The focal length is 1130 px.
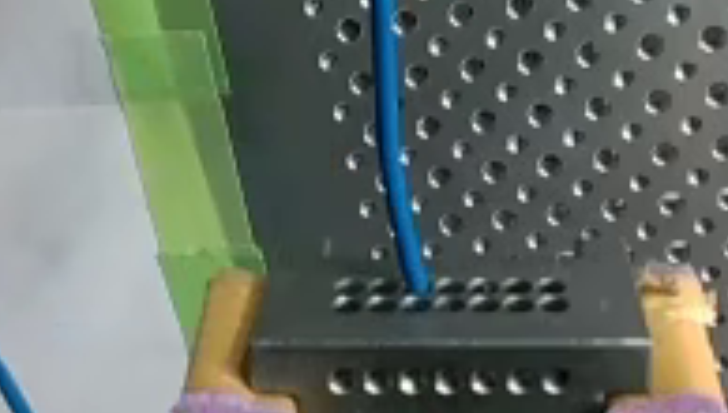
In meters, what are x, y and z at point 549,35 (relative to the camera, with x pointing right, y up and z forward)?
(0.062, 0.057, 0.373)

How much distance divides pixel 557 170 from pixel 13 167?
0.210 metres

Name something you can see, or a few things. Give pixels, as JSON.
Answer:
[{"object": "dark grey connector block", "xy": [448, 362]}]

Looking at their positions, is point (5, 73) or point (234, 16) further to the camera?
point (5, 73)

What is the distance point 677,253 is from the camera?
1.319 feet

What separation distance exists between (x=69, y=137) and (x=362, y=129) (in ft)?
0.374

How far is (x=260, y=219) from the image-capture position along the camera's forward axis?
43.5cm

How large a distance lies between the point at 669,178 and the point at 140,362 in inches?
9.18

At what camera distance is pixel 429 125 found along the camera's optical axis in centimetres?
40.2

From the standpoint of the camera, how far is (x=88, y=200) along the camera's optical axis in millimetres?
447

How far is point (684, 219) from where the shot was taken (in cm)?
39.4

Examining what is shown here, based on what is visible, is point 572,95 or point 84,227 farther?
point 84,227

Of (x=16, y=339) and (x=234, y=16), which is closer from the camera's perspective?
(x=234, y=16)

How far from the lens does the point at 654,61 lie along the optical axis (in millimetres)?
367

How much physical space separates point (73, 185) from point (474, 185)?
0.157 metres

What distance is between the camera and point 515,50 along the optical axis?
0.377 meters

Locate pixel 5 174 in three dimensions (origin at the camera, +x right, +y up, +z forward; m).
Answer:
(-0.139, 0.013, 0.452)

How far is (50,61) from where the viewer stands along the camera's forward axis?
0.420 meters
